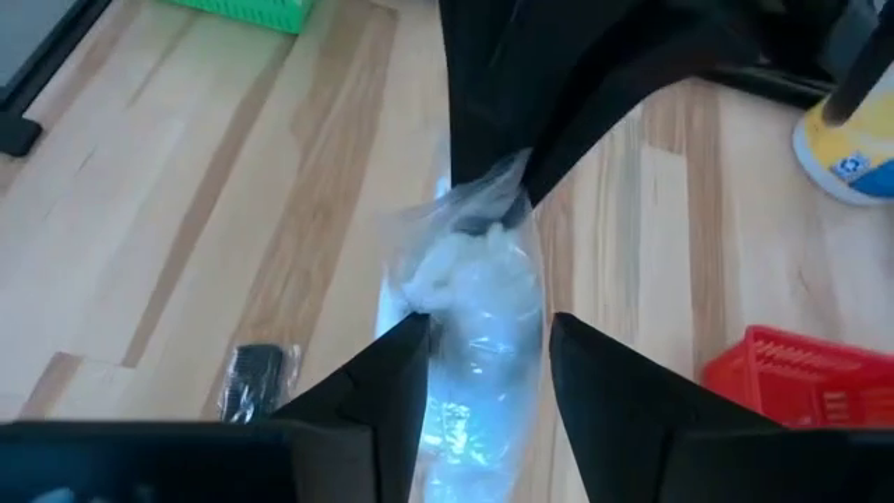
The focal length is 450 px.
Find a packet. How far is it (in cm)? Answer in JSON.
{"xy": [475, 299], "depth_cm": 11.2}
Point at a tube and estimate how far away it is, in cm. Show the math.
Pixel: (254, 373)
Edges: (224, 383), (294, 383)
Span in pixels = 294 − 224 = 70 px
Real span ≈ 4.0 cm
Depth = focal length × real span ÷ span in pixels = 450 × 4.0 ÷ 70 = 25.7 cm
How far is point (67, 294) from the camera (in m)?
0.266
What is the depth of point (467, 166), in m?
0.119
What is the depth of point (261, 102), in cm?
34.5
